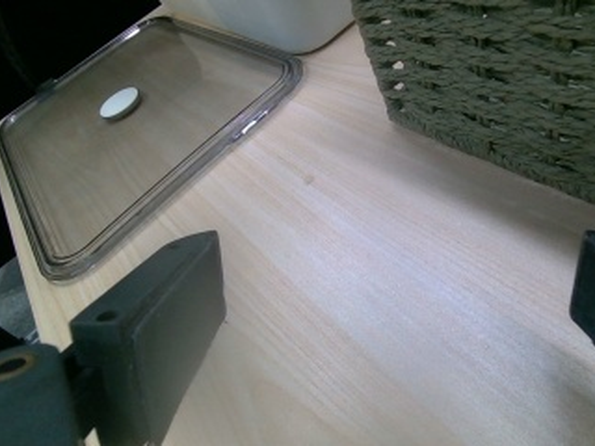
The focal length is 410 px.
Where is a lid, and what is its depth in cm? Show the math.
Location: (105, 144)
Opposite edges: (22, 215), (231, 36)
Apparent span = √((231 − 22)² + (215 − 36)²) = 275 px
Physical span ≈ 20.5 cm
Depth = focal length × physical span ÷ apparent span = 410 × 20.5 ÷ 275 = 30.6 cm
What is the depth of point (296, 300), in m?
0.166
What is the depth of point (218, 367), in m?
0.160
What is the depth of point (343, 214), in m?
0.184
